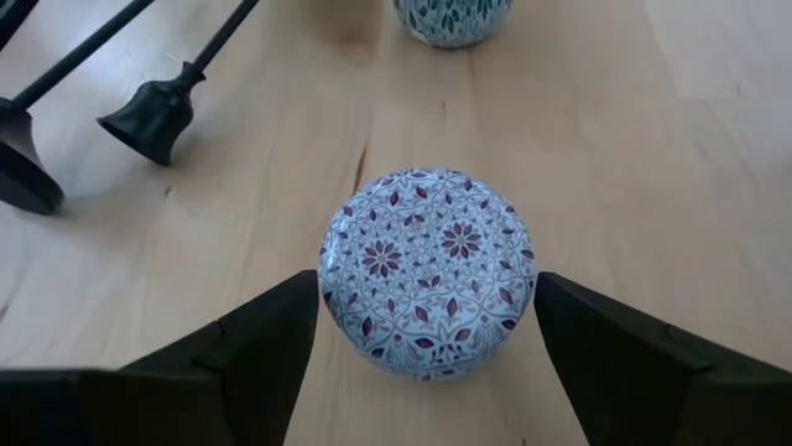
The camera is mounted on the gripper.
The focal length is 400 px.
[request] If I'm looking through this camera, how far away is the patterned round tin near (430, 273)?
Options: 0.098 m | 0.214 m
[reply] 0.098 m
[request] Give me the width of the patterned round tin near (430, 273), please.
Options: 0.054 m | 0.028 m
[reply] 0.054 m
